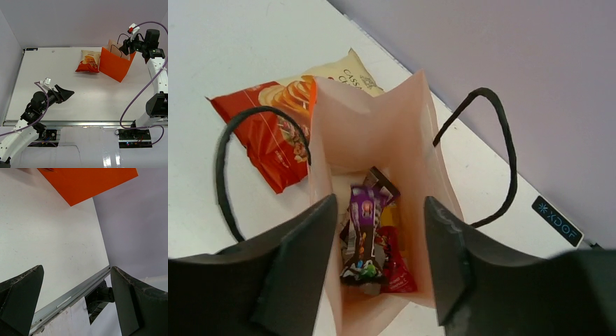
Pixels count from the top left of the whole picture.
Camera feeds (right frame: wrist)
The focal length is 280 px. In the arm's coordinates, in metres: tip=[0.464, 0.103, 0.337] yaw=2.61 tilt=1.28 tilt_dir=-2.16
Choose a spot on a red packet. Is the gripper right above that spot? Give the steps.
Red packet: at (396, 269)
Spot straight below the gripper: (350, 255)
Offset right in the image ≈ 0.065 m
Offset up in the image ≈ -0.021 m
Image right, in the arm's axes = (cos(yaw), sin(yaw)) = (cos(2.61), sin(2.61)) = (-0.862, 0.507)
Image up, in the arm's axes = (-sin(yaw), cos(yaw)) = (-0.507, -0.862)
Move = offset right · image right + offset up · image up = 0.065 · (-0.862, 0.507) + (-0.021) · (-0.507, -0.862) = (-0.045, 0.051) m
New position = tip + move = (0.464, 0.103) + (-0.045, 0.051) = (0.419, 0.154) m
Length of the move = √((-0.045)² + 0.051²) = 0.068 m
Lined up (within 0.02 m)? 0.068 ≥ 0.02, so no
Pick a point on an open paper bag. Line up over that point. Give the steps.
Open paper bag: at (371, 133)
Spot straight below the gripper: (350, 255)
Offset right in the image ≈ 0.005 m
Offset up in the image ≈ 0.113 m
Image right, in the arm's axes = (cos(yaw), sin(yaw)) = (cos(2.61), sin(2.61)) = (-0.862, 0.507)
Image up, in the arm's axes = (-sin(yaw), cos(yaw)) = (-0.507, -0.862)
Move = offset right · image right + offset up · image up = 0.005 · (-0.862, 0.507) + 0.113 · (-0.507, -0.862) = (-0.062, -0.095) m
New position = tip + move = (0.464, 0.103) + (-0.062, -0.095) = (0.402, 0.008) m
Length of the move = √((-0.062)² + (-0.095)²) = 0.113 m
Lined up before moving (within 0.02 m)? 0.113 ≥ 0.02, so no
